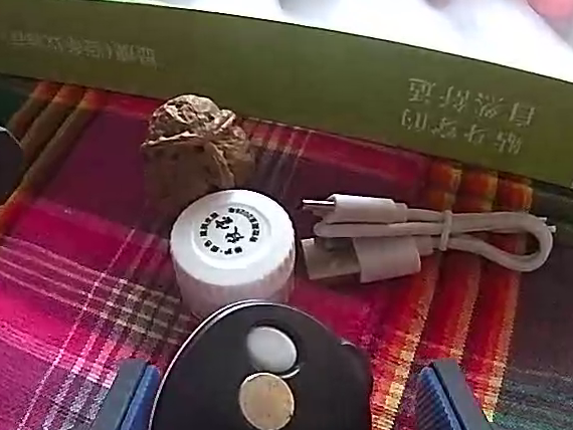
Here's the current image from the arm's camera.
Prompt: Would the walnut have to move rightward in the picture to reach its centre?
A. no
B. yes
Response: B.

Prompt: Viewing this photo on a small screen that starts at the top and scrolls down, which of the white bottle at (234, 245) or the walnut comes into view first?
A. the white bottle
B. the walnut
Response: B.

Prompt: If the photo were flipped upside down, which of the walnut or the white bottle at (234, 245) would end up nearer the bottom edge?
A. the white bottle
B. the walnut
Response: B.

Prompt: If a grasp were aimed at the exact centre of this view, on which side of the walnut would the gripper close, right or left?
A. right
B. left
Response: A.

